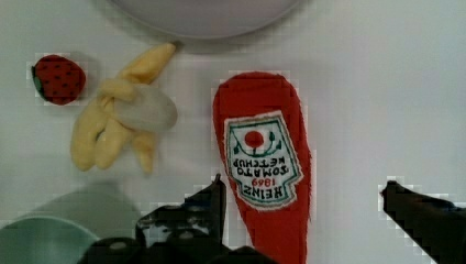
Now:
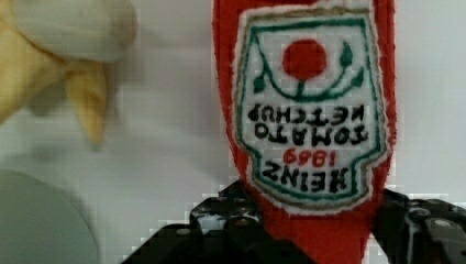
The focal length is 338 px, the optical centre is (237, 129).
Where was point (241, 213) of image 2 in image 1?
on the gripper
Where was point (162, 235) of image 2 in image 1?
on the gripper
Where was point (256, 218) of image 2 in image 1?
on the gripper
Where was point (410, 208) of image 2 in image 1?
on the gripper
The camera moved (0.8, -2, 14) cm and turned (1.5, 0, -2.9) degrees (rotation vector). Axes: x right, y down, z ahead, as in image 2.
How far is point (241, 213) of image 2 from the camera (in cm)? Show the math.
Same point in image 1: it moves with the camera, so can't triangulate
Depth by eye ≈ 11.6 cm
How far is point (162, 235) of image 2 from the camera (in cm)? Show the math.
Same point in image 1: it moves with the camera, so can't triangulate
Depth by eye ≈ 10.2 cm
